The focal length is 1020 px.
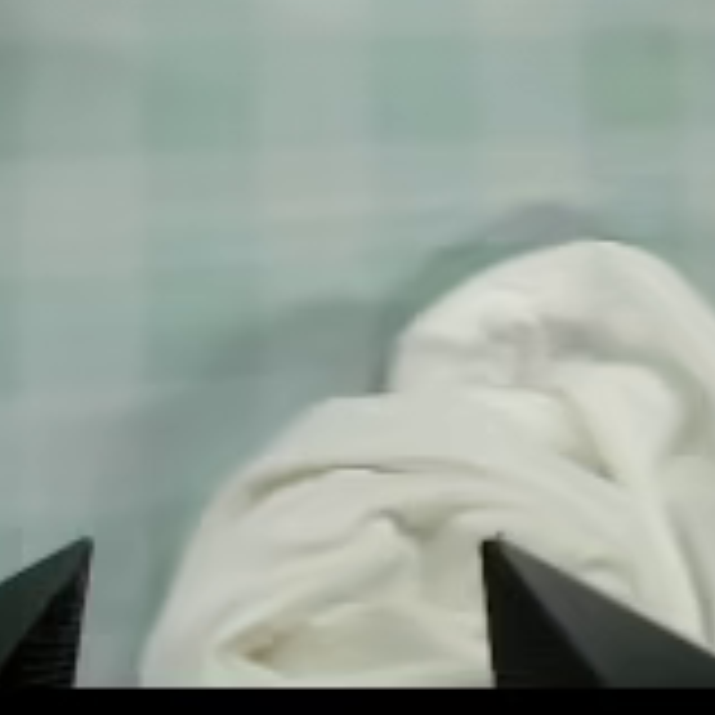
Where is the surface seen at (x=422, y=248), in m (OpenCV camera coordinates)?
(0.024, -0.041, 0.389)

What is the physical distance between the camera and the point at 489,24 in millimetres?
408

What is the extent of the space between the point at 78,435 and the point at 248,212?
0.334 feet

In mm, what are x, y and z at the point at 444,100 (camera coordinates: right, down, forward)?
(33, -99, 399)

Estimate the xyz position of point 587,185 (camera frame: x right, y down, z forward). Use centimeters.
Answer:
(9.0, -6.7, 40.9)

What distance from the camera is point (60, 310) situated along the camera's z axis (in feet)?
1.162

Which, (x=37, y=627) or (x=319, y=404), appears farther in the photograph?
(x=319, y=404)

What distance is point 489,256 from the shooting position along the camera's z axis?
394 millimetres

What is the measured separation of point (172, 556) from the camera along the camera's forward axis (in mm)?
355

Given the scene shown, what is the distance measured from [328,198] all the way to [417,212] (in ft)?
0.114

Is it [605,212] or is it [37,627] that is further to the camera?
[605,212]

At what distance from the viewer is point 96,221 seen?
1.186 feet

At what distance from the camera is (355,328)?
1.246 ft

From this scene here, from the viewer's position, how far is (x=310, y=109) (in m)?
0.386

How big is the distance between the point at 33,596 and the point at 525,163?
0.962 ft

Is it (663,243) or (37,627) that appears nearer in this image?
(37,627)

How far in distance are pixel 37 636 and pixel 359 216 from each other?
25.2 cm

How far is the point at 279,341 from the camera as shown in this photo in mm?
372

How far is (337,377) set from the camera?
0.376 m

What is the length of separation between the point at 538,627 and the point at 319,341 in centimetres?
21.9

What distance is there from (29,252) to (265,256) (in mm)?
85
